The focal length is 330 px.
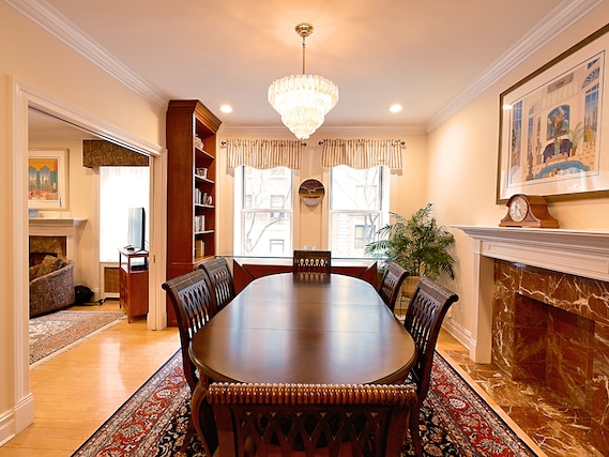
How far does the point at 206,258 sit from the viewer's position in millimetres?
4368

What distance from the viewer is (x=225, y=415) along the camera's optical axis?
2.30 feet

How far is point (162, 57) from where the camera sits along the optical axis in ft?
9.14

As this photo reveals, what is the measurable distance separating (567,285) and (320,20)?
7.84ft

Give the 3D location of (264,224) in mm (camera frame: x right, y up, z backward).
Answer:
(-602, 65, -5044)

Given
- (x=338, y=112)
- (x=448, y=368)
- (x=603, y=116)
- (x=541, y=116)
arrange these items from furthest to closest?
(x=338, y=112) > (x=448, y=368) > (x=541, y=116) > (x=603, y=116)

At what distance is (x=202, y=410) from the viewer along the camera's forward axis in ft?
4.35

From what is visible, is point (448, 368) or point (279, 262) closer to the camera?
point (448, 368)

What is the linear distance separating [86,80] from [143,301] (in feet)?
8.72

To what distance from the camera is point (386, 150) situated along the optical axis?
4.69m

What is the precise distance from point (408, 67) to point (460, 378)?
2.68 meters

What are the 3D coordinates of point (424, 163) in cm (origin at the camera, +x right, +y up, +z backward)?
(171, 93, -477)

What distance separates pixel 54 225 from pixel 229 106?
11.2ft

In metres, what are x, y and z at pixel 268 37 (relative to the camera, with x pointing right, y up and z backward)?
(-0.27, 1.41, -2.46)

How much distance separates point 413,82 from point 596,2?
1466mm

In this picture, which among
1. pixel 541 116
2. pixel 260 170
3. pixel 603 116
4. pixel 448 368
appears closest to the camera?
pixel 603 116

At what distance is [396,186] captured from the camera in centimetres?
480

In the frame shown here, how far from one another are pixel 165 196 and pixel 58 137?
2.74 metres

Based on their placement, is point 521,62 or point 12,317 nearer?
point 12,317

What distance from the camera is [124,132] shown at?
3.07 meters

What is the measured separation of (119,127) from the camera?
3.01m

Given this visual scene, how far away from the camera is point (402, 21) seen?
7.34ft

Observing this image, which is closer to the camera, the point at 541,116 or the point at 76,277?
the point at 541,116
